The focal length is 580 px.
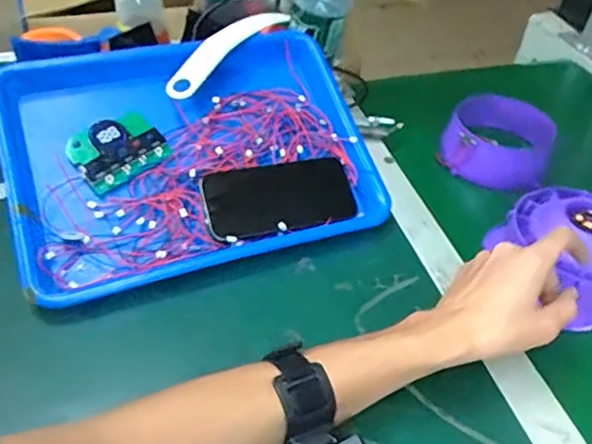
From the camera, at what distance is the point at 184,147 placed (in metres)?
0.57

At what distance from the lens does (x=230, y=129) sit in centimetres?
59.3

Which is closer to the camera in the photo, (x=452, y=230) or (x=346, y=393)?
(x=346, y=393)

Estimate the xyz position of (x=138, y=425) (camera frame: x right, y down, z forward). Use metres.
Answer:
(-0.090, 0.117, 0.335)

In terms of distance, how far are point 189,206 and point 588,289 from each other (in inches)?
14.26

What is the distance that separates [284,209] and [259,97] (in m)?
0.14

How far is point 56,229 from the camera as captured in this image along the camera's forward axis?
0.53 metres

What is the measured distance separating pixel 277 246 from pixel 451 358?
0.624 feet

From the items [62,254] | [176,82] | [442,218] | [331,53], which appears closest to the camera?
[62,254]

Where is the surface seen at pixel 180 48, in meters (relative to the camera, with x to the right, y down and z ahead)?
(-0.117, -0.176, 0.588)

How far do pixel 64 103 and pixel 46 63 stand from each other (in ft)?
0.16

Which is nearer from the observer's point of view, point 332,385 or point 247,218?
point 332,385

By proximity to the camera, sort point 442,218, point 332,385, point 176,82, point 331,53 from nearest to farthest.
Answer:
point 332,385 < point 176,82 < point 331,53 < point 442,218

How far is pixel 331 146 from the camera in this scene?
601 millimetres

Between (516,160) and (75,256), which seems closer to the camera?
(75,256)

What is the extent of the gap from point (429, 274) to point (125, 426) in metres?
0.31

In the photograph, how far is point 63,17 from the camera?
85.8 cm

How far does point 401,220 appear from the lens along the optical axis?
1.889ft

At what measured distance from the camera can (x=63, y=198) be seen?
1.742 feet

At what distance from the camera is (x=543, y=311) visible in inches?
16.65

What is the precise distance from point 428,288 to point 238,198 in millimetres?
197

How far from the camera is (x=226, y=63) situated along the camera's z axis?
596mm

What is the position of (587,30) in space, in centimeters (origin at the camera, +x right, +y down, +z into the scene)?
(44.6, -29.4, 86.9)
